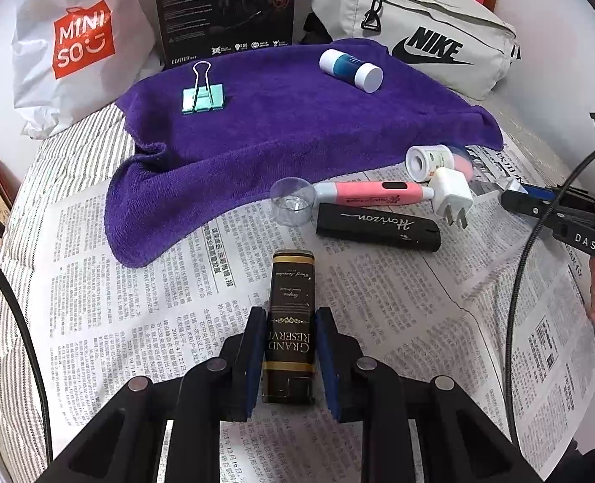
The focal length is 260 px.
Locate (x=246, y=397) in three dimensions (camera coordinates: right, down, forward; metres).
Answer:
(-0.015, 0.045, 0.064)

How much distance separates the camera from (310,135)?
151 millimetres

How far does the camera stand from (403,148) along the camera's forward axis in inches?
7.37

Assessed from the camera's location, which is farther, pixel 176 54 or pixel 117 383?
pixel 176 54

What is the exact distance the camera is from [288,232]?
155mm

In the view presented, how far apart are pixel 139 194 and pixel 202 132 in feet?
0.353

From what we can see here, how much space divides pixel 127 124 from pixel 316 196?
0.166 meters

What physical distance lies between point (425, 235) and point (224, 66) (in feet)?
0.913

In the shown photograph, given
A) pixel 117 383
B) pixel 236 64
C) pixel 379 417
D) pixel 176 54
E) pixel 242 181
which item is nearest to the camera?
pixel 379 417

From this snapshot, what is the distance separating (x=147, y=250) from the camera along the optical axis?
0.134m

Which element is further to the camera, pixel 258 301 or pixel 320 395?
pixel 258 301

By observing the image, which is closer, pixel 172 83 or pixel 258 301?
pixel 258 301

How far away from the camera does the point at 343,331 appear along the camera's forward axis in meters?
0.121

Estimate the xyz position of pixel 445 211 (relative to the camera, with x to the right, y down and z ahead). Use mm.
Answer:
(106, -22, 163)

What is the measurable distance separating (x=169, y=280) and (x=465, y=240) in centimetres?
19.7

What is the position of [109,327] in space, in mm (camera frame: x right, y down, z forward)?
(-106, 48, 113)

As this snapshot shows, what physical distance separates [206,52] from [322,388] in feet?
1.456

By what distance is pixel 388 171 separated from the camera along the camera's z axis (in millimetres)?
191

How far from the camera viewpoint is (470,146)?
231 mm

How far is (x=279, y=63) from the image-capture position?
0.885ft

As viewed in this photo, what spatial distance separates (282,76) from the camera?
270 millimetres

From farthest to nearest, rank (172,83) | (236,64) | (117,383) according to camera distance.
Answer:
1. (236,64)
2. (172,83)
3. (117,383)

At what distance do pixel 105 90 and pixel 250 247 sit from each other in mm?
320
